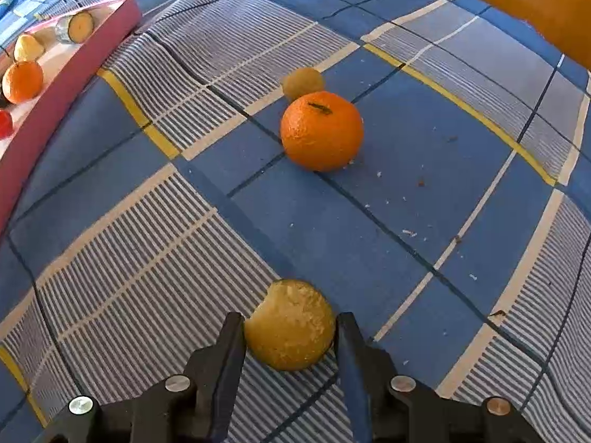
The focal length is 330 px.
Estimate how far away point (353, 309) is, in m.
0.136
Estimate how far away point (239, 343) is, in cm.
10.7
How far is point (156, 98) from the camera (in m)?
0.190
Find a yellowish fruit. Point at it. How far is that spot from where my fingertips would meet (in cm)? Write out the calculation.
Where the fingertips would meet: pixel (292, 324), depth ≈ 12.9 cm
Yellowish fruit: pixel (290, 324), depth ≈ 11.1 cm
Ahead = object depth - fingertip depth = 11.1 - 12.9 = -1.8 cm
Right of the fingertips ≈ -0.1 cm
Down from the fingertips ≈ -0.5 cm
Straight-line distance = √(ahead² + right² + down²) = √((-1.8)² + (-0.1)² + (-0.5)²) = 1.9 cm
